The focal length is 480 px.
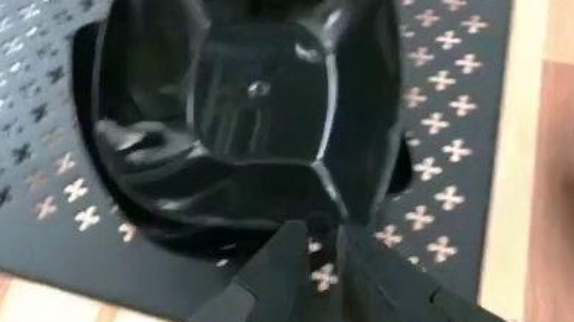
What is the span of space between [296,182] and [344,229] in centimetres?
3.7

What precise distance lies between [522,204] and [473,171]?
0.15m

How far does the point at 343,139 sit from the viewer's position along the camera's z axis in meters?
0.14

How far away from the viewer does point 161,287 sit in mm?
149

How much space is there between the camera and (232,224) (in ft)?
0.42

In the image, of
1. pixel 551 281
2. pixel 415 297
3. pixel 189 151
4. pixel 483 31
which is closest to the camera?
pixel 415 297

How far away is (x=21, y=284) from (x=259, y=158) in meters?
0.23

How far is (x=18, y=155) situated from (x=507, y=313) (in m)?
0.25

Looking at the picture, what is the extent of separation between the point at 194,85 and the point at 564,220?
0.758ft

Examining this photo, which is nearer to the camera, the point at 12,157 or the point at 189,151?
the point at 189,151

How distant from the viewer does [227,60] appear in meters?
0.15

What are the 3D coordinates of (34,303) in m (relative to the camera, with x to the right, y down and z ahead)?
(-0.155, 0.088, 0.288)

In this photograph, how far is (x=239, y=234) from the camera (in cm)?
13.0

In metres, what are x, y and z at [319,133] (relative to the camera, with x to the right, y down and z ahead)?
(0.010, -0.008, 0.142)

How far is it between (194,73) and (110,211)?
2.14 inches

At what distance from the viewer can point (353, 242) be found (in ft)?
0.31

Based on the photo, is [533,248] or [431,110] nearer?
[431,110]

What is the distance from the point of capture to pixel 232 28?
157mm

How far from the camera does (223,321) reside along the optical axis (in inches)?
2.43

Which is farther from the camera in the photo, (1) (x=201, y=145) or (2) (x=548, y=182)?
(2) (x=548, y=182)

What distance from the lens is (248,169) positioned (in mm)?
137

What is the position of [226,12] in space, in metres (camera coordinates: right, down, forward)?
(-0.020, -0.050, 0.158)

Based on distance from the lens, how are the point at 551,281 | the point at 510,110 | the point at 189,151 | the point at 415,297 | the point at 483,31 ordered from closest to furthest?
the point at 415,297
the point at 189,151
the point at 483,31
the point at 551,281
the point at 510,110
